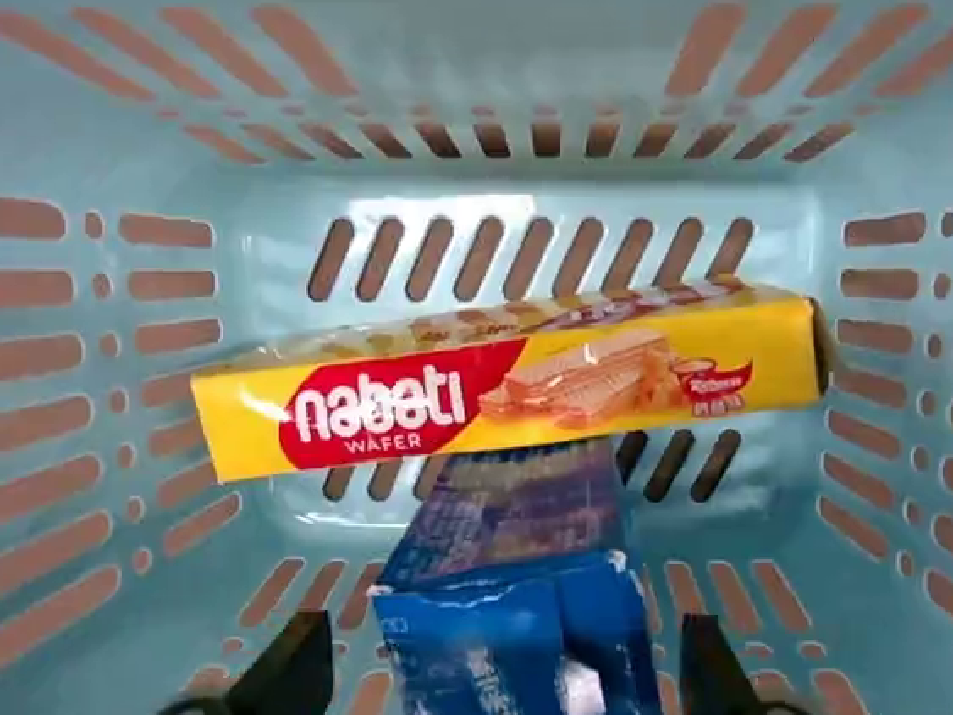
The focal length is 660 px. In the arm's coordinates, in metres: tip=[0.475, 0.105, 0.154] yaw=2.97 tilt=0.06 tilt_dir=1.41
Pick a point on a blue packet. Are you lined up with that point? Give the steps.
Blue packet: at (525, 695)
Spot straight below the gripper: (509, 629)
Gap right in the image ≈ 0.005 m
Gap up in the image ≈ -0.003 m
Image right, in the arm's axes = (cos(yaw), sin(yaw)) = (cos(2.97), sin(2.97)) = (-0.985, 0.171)
Image up, in the arm's axes = (-sin(yaw), cos(yaw)) = (-0.171, -0.985)
Move = gap right · image right + gap up · image up = 0.005 · (-0.985, 0.171) + (-0.003) · (-0.171, -0.985) = (-0.004, 0.004) m
Goal = tip + move = (0.475, 0.105) + (-0.004, 0.004) = (0.471, 0.109) m
Distance to move = √((-0.004)² + 0.004²) = 0.006 m
Lined up (within 0.02 m)? 0.006 < 0.02, so yes
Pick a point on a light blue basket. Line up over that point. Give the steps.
Light blue basket: at (948, 254)
Spot straight below the gripper: (509, 629)
Gap right in the image ≈ 0.134 m
Gap up in the image ≈ 0.089 m
Image right, in the arm's axes = (cos(yaw), sin(yaw)) = (cos(2.97), sin(2.97)) = (-0.985, 0.171)
Image up, in the arm's axes = (-sin(yaw), cos(yaw)) = (-0.171, -0.985)
Move = gap right · image right + gap up · image up = 0.134 · (-0.985, 0.171) + 0.089 · (-0.171, -0.985) = (-0.147, -0.065) m
Goal = tip + move = (0.475, 0.105) + (-0.147, -0.065) = (0.328, 0.040) m
Distance to move = √((-0.147)² + (-0.065)²) = 0.161 m
Already lined up (within 0.02 m)? 0.161 ≥ 0.02, so no
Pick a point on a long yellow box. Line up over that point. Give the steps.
Long yellow box: at (508, 388)
Spot straight below the gripper: (509, 629)
Gap right in the image ≈ -0.003 m
Gap up in the image ≈ 0.049 m
Image right, in the arm's axes = (cos(yaw), sin(yaw)) = (cos(2.97), sin(2.97)) = (-0.985, 0.171)
Image up, in the arm's axes = (-sin(yaw), cos(yaw)) = (-0.171, -0.985)
Move = gap right · image right + gap up · image up = -0.003 · (-0.985, 0.171) + 0.049 · (-0.171, -0.985) = (-0.005, -0.049) m
Goal = tip + move = (0.475, 0.105) + (-0.005, -0.049) = (0.470, 0.056) m
Distance to move = √((-0.005)² + (-0.049)²) = 0.049 m
Already lined up (within 0.02 m)? 0.049 ≥ 0.02, so no
